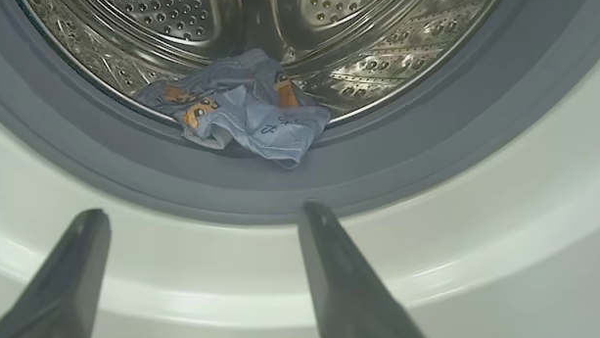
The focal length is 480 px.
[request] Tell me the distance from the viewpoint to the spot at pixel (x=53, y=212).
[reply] 25.0 cm
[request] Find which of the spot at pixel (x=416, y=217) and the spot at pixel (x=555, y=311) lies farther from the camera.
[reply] the spot at pixel (x=555, y=311)
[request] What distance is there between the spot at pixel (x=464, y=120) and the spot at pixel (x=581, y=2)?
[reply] 7.2 cm
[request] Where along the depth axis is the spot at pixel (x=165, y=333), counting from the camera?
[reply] 31.8 cm
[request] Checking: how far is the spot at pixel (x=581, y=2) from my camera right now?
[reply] 22.1 cm
